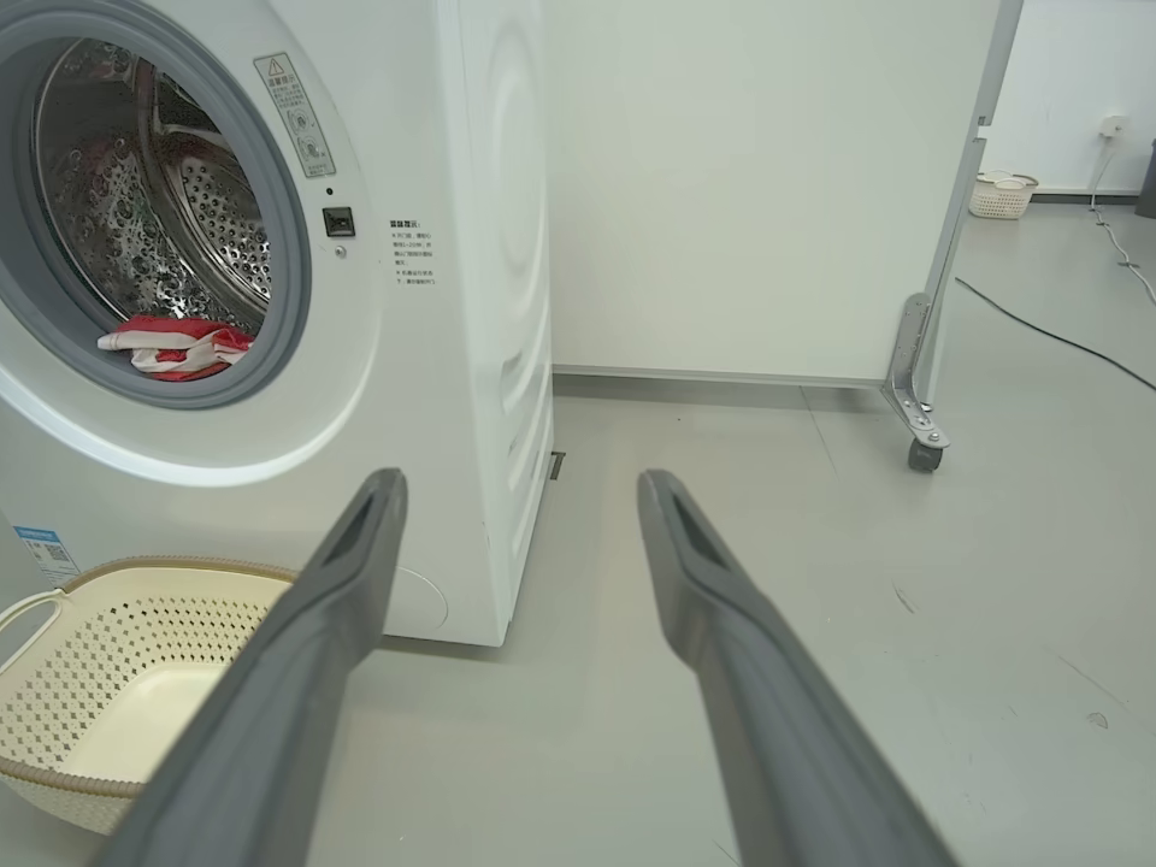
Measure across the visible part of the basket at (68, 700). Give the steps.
Actual span ≈ 24.4 cm
Edge pixels: (8, 784), (171, 559)
Span in the image = √((171 - 8)² + (784 - 559)²) = 278 px
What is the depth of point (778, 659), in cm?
7.4
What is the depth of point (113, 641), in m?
0.655
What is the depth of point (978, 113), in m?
0.803
